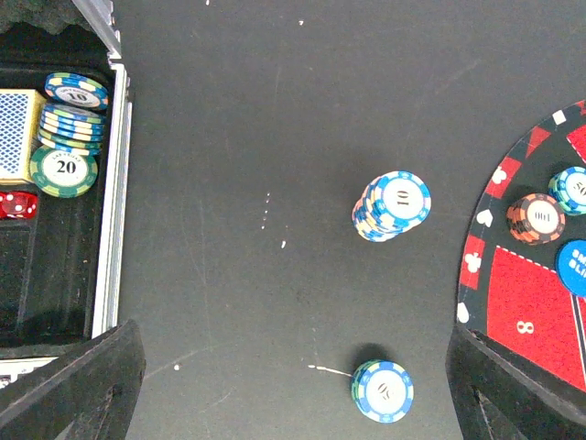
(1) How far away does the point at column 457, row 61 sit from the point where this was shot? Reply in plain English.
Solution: Relative to the camera, the point at column 457, row 61 sits at a depth of 13.2 in.
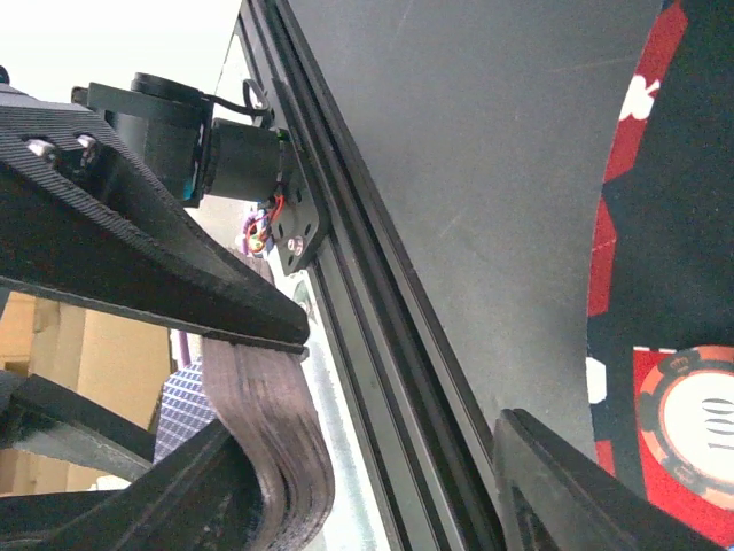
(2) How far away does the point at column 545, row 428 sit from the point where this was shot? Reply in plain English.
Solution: Relative to the camera, the point at column 545, row 428 sits at a depth of 3.1 in.
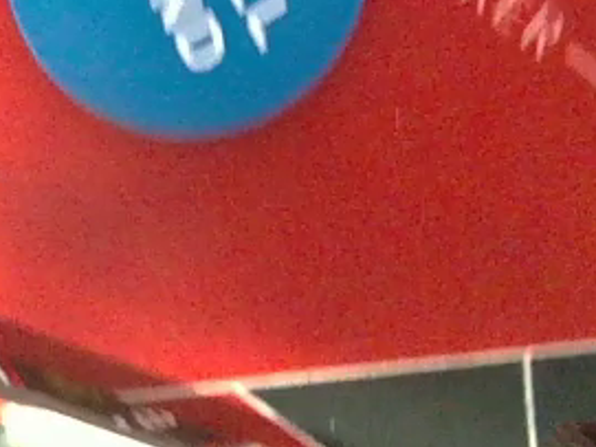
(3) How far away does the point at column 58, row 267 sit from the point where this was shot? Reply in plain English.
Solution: Relative to the camera, the point at column 58, row 267 sits at a depth of 4.8 in.
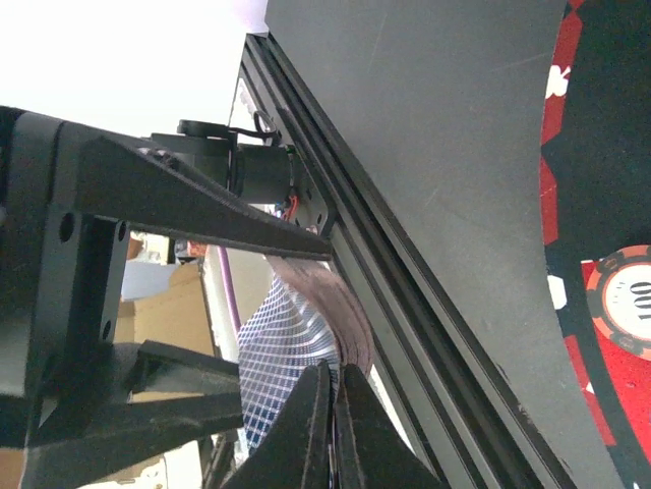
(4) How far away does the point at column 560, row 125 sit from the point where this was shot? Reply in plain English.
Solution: Relative to the camera, the point at column 560, row 125 sits at a depth of 7.1 in.
